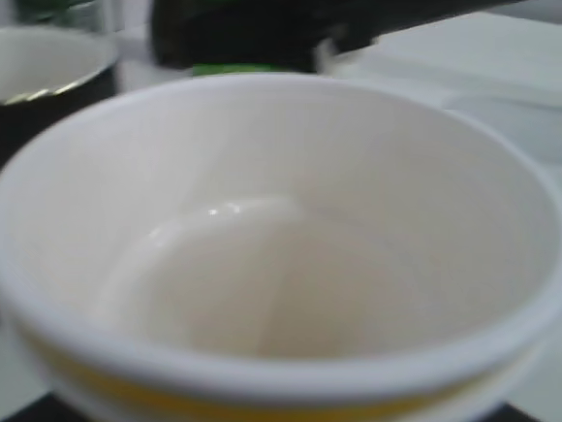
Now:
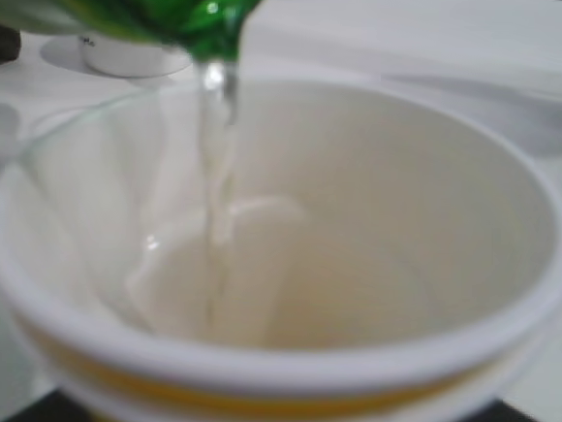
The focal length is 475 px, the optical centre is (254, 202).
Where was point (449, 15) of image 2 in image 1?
out of view
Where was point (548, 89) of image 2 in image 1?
out of view
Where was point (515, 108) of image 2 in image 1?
out of view
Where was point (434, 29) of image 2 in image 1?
out of view
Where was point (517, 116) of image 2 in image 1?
out of view
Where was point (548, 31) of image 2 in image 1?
out of view
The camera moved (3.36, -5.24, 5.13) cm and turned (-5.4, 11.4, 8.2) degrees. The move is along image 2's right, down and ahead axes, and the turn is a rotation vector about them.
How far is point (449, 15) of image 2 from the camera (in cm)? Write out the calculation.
Match in image 1: out of view, so can't triangulate
Estimated depth: about 46.2 cm
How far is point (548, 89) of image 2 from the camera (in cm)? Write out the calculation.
Match in image 1: out of view, so can't triangulate
Estimated depth: about 35.2 cm
